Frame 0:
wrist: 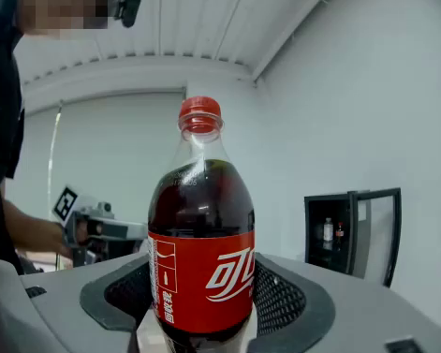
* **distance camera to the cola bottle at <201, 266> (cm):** 6
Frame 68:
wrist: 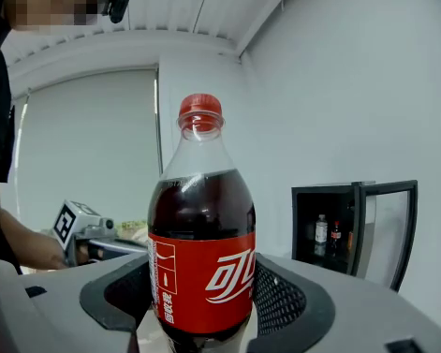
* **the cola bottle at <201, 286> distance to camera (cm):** 6
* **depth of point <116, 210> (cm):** 105
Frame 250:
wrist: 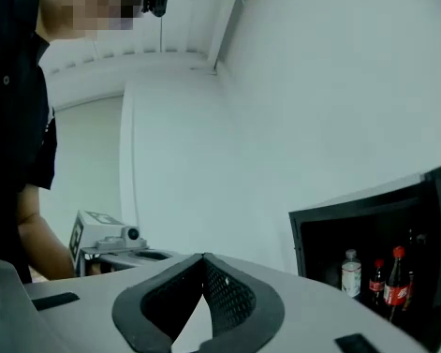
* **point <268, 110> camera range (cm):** 94
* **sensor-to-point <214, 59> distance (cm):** 140
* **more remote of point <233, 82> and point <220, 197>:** point <233, 82>
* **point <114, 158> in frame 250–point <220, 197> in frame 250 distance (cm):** 95
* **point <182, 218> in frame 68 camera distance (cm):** 6
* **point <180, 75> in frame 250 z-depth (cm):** 133
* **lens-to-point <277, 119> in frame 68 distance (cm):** 128
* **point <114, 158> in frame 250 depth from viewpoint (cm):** 100
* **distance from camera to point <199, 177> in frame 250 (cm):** 101
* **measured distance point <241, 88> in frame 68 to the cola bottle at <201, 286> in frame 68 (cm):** 183
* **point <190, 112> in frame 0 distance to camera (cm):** 9
